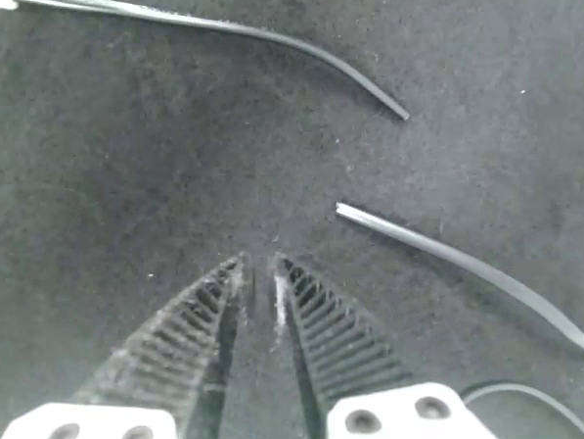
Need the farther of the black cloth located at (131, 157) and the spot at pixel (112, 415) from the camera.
the black cloth located at (131, 157)

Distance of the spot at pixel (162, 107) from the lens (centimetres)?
roughly 14.0 centimetres

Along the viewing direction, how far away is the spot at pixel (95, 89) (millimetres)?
roughly 139 millimetres

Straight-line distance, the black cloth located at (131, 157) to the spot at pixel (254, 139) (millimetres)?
roughly 39 millimetres

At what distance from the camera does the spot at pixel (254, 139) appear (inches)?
roughly 5.6 inches

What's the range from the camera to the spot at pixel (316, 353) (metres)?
roughly 0.094 metres

